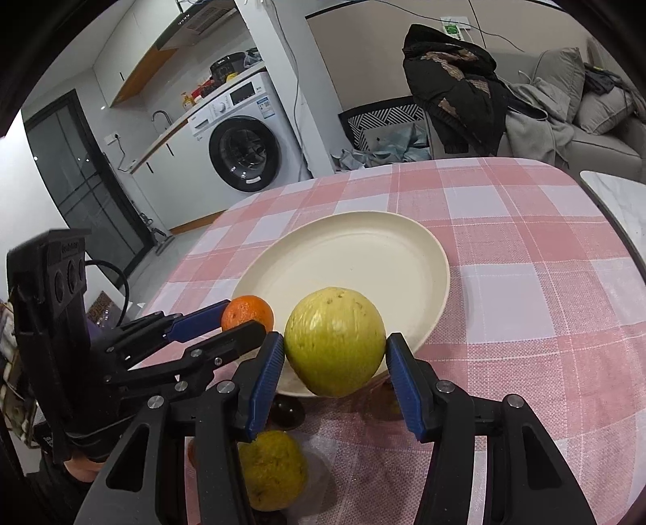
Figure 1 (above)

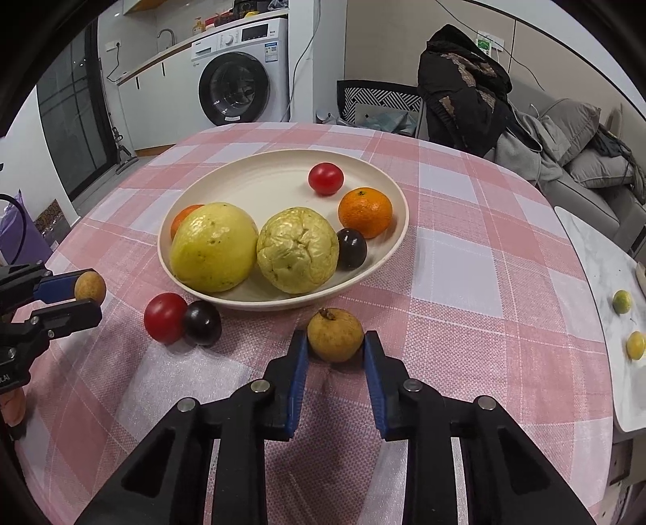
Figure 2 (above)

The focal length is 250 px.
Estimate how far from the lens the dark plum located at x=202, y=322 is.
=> 11.8 cm.
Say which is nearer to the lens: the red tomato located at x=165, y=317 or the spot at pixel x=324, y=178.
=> The red tomato located at x=165, y=317.
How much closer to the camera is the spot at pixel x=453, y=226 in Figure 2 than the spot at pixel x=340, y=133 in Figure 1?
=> 114.0 cm.
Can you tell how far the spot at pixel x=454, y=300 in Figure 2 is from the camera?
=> 15.5 cm.
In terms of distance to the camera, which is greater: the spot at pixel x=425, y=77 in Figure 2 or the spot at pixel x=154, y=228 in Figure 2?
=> The spot at pixel x=425, y=77 in Figure 2.
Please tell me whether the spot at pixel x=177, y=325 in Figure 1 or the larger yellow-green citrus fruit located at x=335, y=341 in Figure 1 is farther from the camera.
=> The spot at pixel x=177, y=325 in Figure 1.
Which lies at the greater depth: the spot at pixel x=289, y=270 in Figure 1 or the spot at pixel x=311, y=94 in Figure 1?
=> The spot at pixel x=311, y=94 in Figure 1.
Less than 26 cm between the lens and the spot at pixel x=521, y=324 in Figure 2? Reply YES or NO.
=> YES.
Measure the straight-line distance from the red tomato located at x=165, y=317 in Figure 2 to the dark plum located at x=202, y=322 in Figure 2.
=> 2.5 cm.
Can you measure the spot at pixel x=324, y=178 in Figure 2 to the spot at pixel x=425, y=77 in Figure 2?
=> 81.5 cm.
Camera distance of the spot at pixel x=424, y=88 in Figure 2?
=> 62.0 cm.
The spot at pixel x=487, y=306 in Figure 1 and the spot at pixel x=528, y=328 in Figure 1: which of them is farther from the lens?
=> The spot at pixel x=487, y=306 in Figure 1.
